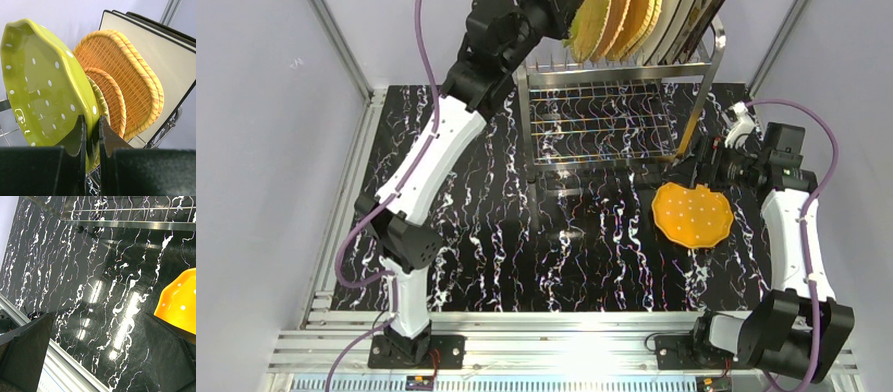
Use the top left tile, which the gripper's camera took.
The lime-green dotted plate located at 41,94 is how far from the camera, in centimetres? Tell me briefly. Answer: Close to 20.8 centimetres.
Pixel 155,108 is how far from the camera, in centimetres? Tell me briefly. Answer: Close to 23.6 centimetres.
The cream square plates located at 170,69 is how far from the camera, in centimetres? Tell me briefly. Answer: Close to 24.5 centimetres.
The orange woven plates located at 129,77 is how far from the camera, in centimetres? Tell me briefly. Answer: Close to 26.0 centimetres.
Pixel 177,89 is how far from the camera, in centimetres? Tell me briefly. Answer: Close to 24.3 centimetres.
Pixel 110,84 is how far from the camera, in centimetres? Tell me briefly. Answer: Close to 25.9 centimetres.
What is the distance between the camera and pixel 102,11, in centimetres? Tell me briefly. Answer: It's roughly 44.2 centimetres from the lens.
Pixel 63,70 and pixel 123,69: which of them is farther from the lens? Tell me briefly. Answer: I'd go with pixel 123,69.
